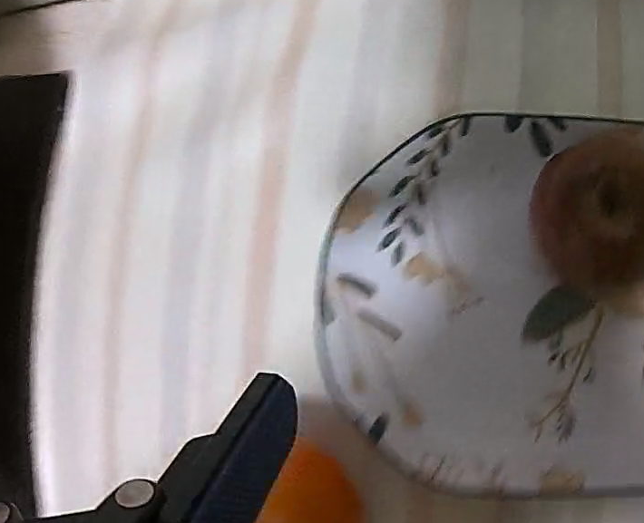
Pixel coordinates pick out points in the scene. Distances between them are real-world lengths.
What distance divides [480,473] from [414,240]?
4.07 inches

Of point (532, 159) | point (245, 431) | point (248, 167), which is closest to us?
point (245, 431)

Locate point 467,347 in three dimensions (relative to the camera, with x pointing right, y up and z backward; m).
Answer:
(0.061, -0.038, -0.231)

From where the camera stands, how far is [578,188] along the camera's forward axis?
17.7 cm

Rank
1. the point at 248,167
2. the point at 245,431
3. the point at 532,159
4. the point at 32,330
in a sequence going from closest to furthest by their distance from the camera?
the point at 245,431 < the point at 532,159 < the point at 248,167 < the point at 32,330

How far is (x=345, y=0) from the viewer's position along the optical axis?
27.2 centimetres

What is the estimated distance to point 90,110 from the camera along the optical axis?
308 mm

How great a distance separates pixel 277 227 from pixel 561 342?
14.1cm

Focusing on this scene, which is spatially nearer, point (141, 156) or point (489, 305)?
point (489, 305)

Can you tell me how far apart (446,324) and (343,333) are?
4.5cm

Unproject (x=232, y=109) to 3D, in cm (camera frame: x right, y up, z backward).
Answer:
(-4.9, 7.7, -28.1)

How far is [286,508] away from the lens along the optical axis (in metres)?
0.205

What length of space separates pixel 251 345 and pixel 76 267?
0.389 ft

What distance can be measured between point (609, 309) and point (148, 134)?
25.2 centimetres

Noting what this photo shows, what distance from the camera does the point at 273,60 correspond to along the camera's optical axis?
0.913 feet

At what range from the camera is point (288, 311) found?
261mm

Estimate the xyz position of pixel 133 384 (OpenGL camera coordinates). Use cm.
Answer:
(-10.3, -6.5, -28.1)

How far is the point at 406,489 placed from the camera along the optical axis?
0.783 ft

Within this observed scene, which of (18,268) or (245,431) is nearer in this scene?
(245,431)

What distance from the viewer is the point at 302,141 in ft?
0.881

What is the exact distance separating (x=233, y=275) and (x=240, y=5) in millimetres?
148

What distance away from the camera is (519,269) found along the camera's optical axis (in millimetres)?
228
